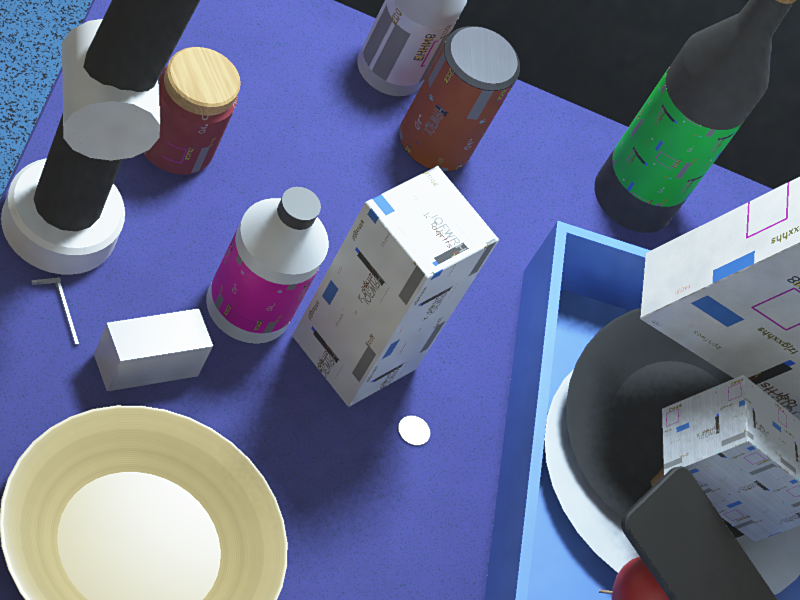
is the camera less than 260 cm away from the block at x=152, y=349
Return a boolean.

True

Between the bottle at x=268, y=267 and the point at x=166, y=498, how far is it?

Around 19 cm.

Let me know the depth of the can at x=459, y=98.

190 cm.

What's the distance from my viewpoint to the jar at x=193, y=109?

Estimated at 182 cm.

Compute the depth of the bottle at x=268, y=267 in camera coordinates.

Maybe 174 cm.

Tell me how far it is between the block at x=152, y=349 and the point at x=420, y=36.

Looks like 39 cm.

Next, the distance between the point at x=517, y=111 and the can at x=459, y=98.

16 cm or so.

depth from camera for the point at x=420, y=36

Estimated at 195 cm.

